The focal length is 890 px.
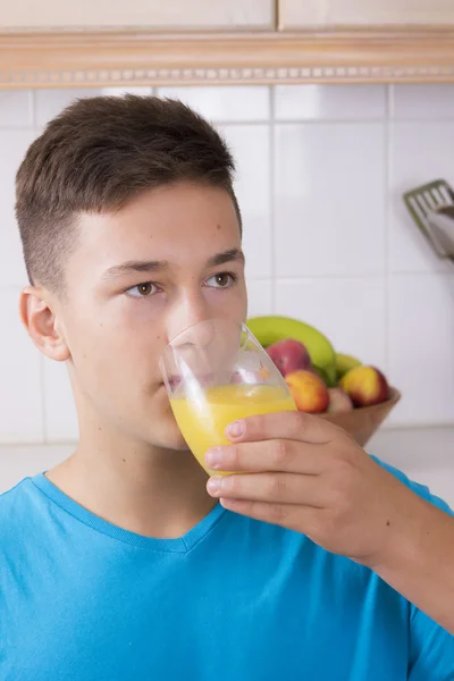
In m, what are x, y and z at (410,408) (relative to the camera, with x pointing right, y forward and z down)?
(0.39, 1.88, 0.14)

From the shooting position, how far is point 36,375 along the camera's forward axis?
1827 mm

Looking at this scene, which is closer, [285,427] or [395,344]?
[285,427]

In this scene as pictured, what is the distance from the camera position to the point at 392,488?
0.74 meters

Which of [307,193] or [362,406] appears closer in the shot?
[362,406]

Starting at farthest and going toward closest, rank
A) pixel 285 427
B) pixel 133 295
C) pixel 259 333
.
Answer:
pixel 259 333
pixel 133 295
pixel 285 427

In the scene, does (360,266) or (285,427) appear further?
(360,266)

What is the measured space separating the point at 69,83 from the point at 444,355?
3.11 feet

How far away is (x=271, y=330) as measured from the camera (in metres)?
1.58

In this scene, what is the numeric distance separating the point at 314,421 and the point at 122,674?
0.34m

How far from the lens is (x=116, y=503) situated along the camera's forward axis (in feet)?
3.02

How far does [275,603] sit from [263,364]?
27 centimetres

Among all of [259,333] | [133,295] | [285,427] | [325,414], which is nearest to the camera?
[285,427]

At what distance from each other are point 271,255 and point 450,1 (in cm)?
61

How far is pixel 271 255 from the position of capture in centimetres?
181

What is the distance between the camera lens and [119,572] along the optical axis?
2.85 ft

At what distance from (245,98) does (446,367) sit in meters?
0.69

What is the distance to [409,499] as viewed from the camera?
0.75 meters

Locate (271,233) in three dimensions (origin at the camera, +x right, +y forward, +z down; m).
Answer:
(0.09, 1.81, -0.22)

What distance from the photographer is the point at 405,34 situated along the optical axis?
1432 millimetres

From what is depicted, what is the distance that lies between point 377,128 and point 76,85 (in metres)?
0.66

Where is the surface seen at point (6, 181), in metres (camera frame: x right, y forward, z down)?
(-0.44, 1.76, -0.32)

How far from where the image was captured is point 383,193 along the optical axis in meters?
1.81
